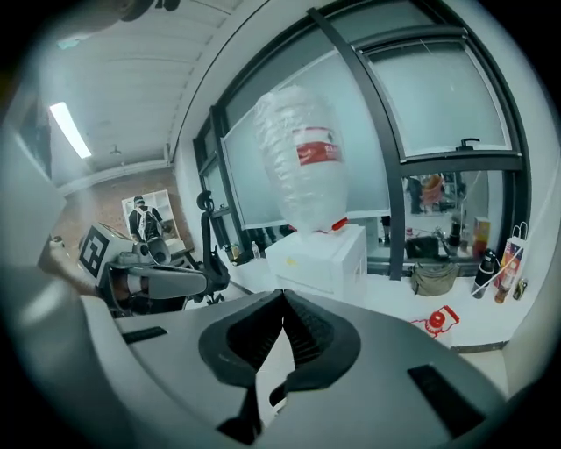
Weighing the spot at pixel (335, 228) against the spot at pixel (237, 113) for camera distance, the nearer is the spot at pixel (335, 228).
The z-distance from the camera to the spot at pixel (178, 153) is 80.8 in.
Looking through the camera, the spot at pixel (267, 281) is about 45.1 in away.
